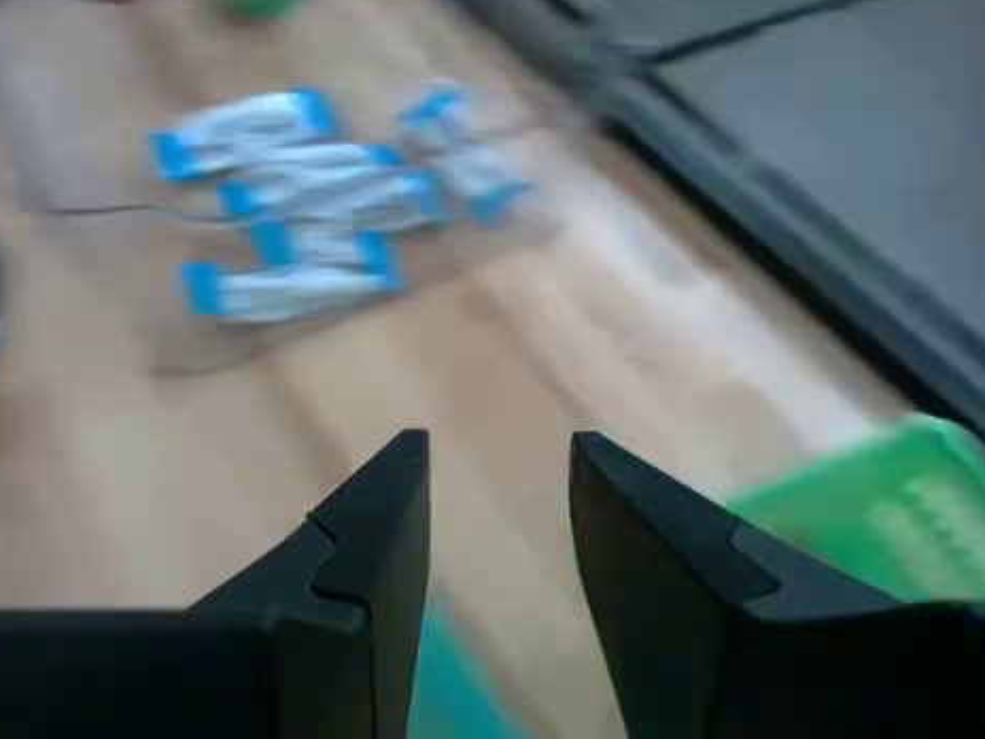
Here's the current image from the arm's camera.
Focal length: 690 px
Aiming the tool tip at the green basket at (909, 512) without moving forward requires 15.5 cm right and 8.5 cm down.
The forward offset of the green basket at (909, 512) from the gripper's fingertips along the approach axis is 11.5 cm.
